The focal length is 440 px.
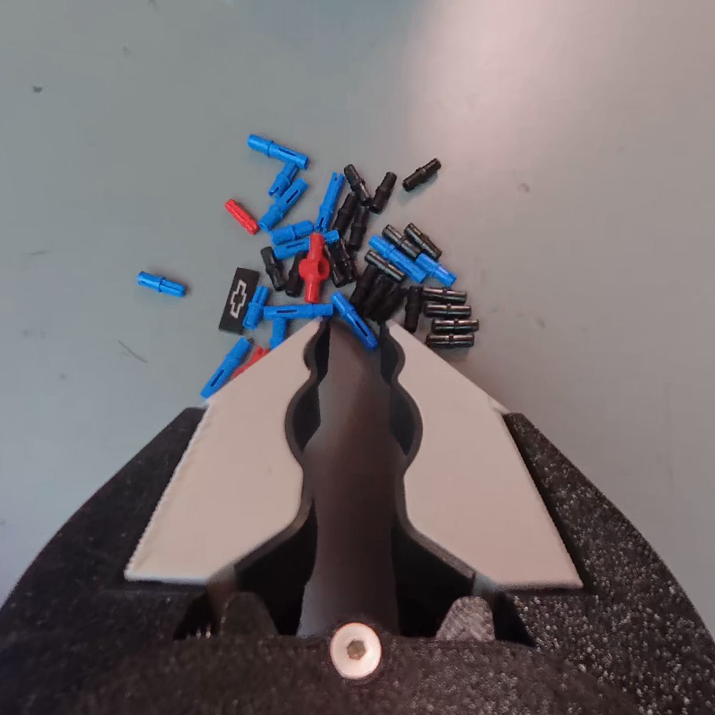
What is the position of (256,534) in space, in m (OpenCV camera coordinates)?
(-0.016, 0.028, 0.068)

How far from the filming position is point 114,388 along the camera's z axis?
0.149m

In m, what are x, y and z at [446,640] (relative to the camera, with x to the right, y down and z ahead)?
(0.011, 0.034, 0.052)

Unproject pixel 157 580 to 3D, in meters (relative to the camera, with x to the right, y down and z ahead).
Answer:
(-0.029, 0.032, 0.062)

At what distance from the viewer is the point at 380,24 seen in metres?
0.187

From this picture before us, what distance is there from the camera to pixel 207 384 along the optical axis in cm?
14.6

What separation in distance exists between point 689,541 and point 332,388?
128mm

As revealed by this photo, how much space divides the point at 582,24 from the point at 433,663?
0.241m

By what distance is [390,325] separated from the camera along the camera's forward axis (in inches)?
5.47

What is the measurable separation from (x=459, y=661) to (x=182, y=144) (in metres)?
0.187

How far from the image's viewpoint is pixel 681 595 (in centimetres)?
6.1

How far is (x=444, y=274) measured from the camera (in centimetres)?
15.6

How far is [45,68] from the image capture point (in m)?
0.178

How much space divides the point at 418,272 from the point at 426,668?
0.418 feet

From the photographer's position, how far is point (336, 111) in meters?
0.177

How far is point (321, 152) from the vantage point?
17.2 cm
